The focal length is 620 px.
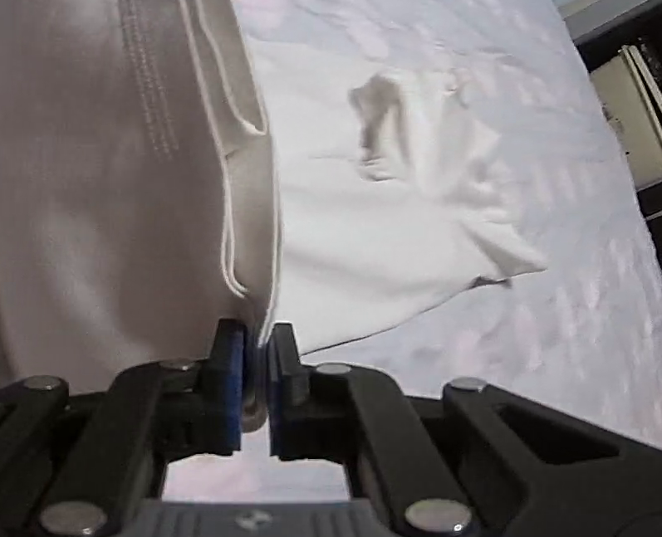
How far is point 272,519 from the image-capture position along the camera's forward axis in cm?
6.0

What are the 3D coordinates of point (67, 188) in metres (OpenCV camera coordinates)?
(-0.072, -0.021, 0.159)

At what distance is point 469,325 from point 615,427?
443 mm

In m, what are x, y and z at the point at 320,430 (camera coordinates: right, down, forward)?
(-0.001, 0.026, 0.099)

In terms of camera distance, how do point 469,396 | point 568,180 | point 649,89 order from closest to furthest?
point 469,396
point 568,180
point 649,89

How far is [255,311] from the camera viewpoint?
142mm

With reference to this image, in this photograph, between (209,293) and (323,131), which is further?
(323,131)

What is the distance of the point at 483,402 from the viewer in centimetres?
9.0

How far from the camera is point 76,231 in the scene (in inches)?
6.23

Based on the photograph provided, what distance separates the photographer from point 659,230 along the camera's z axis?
231.8cm

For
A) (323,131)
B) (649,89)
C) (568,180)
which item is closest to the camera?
(323,131)

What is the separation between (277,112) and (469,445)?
346mm

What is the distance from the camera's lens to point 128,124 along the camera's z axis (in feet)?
0.493

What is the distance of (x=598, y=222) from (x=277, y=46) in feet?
2.643

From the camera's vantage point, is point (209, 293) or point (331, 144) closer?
point (209, 293)

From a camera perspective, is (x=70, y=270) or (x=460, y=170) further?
(x=460, y=170)

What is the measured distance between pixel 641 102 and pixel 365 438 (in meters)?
2.764

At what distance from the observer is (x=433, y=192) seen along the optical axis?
0.492 meters

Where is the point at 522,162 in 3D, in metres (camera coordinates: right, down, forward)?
(0.251, -0.133, 0.781)

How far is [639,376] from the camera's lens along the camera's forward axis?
99.2 centimetres

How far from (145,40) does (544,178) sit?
780 millimetres

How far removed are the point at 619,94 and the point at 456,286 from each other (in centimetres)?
238.1

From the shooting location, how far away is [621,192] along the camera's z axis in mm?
1321
